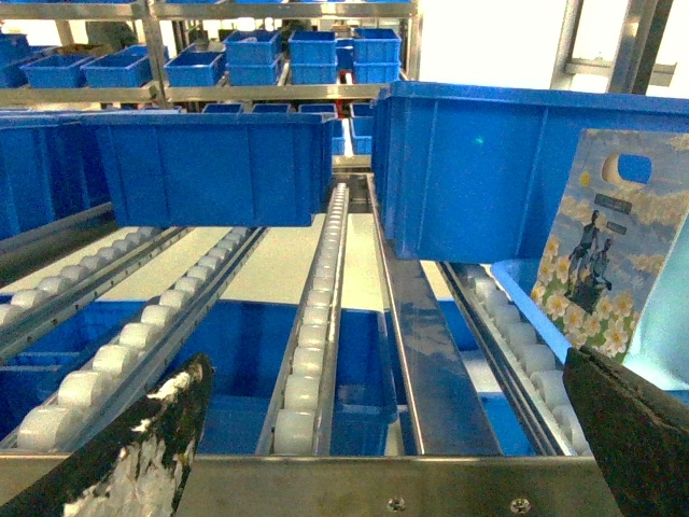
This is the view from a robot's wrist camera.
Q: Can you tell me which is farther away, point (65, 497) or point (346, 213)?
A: point (346, 213)
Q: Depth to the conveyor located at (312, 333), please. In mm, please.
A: 367
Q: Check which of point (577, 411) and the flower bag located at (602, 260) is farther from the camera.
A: flower bag located at (602, 260)
